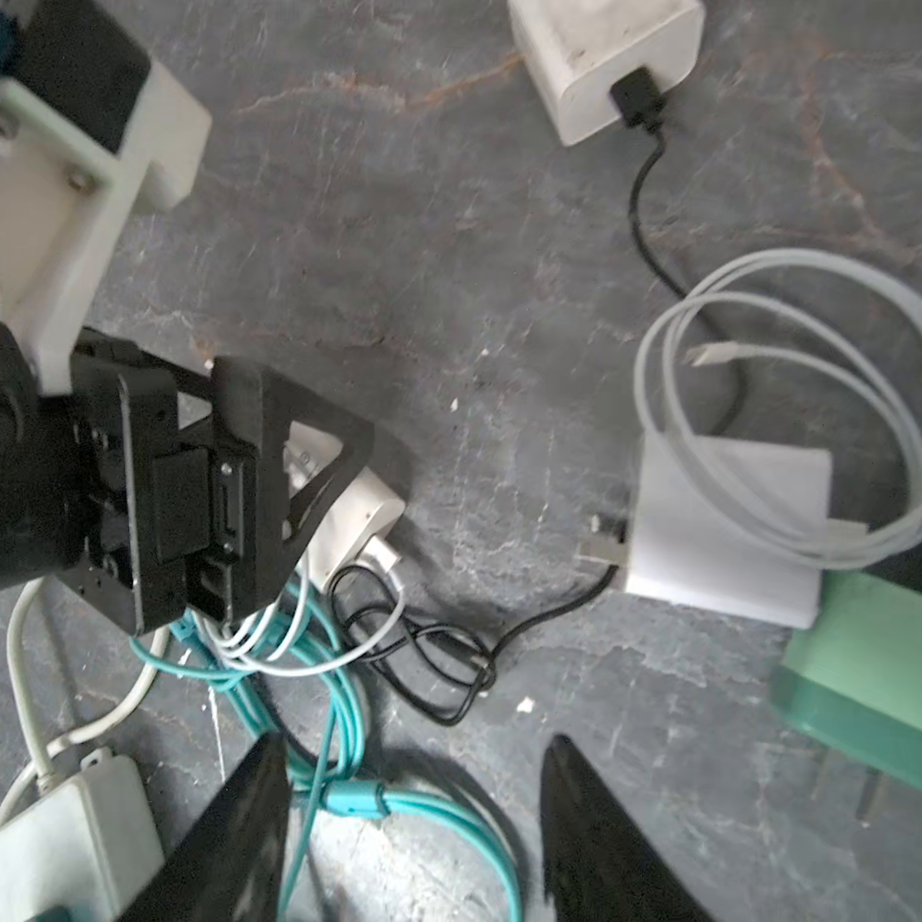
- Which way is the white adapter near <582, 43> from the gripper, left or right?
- Right.
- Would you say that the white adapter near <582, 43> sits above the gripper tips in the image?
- Yes.
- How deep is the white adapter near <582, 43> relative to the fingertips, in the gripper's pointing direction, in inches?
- 6.8 inches.
